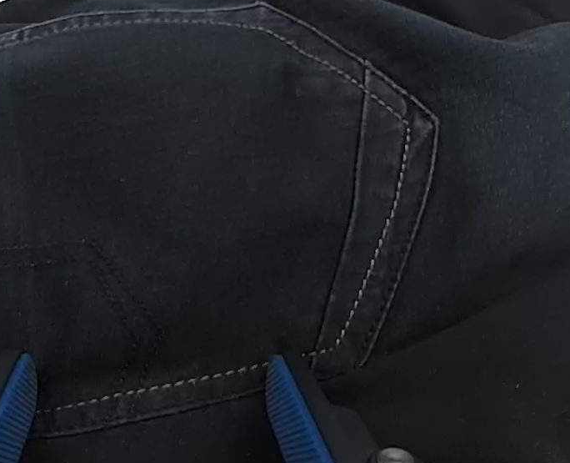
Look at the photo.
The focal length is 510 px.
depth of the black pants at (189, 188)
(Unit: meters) About 0.111 m from the camera.
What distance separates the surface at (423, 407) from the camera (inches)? Roughly 4.2 in.
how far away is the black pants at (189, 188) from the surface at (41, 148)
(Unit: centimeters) It's about 3.8 cm.
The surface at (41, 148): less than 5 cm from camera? no
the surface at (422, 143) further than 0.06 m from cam yes
